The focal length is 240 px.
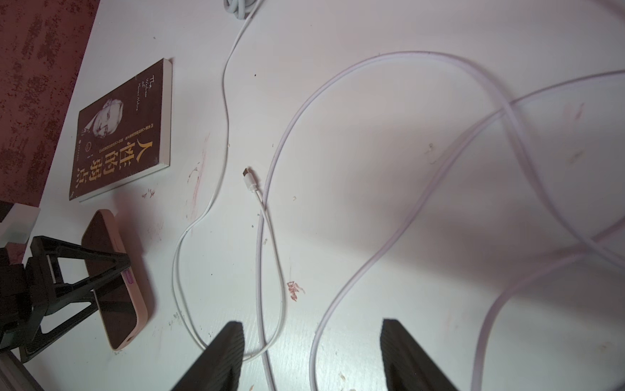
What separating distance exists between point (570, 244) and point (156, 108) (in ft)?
1.393

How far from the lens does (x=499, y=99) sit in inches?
6.82

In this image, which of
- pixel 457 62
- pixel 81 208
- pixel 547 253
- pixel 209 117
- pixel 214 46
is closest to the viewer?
pixel 547 253

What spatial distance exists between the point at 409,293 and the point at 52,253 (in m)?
0.318

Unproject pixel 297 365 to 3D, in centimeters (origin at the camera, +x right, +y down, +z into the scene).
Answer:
(-1.2, 13.1, 19.7)

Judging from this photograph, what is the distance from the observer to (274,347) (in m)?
0.208

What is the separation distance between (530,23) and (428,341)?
22.1 centimetres

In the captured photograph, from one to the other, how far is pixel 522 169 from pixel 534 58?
0.075 m

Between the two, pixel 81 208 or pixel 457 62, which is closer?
pixel 457 62

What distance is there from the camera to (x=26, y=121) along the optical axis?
46.3cm

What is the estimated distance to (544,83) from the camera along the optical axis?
16.5cm

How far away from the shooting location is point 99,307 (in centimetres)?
28.9

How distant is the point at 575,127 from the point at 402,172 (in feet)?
0.344

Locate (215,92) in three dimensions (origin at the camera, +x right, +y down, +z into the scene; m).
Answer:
(-0.121, -0.119, 0.298)

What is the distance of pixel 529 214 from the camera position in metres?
0.156

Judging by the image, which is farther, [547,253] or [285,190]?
[285,190]

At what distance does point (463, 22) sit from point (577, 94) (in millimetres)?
92

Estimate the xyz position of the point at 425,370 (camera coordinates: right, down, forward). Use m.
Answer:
(0.034, 0.049, 0.072)

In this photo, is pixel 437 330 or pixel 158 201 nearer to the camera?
pixel 437 330

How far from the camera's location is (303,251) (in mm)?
213

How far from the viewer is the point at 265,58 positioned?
0.274 m

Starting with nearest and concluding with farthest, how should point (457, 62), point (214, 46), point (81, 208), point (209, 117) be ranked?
point (457, 62)
point (209, 117)
point (214, 46)
point (81, 208)

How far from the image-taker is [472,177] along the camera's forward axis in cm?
17.2
